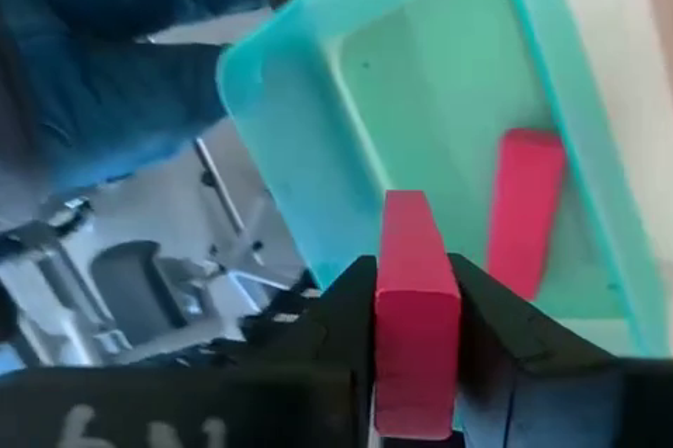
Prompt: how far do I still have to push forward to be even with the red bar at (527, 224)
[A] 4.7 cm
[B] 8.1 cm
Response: [B]

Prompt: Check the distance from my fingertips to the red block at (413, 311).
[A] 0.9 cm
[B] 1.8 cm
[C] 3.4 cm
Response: [C]

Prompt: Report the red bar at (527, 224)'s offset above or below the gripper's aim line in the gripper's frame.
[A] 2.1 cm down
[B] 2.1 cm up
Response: [A]

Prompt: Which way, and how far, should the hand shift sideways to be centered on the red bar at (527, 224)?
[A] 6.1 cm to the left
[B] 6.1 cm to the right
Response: [B]

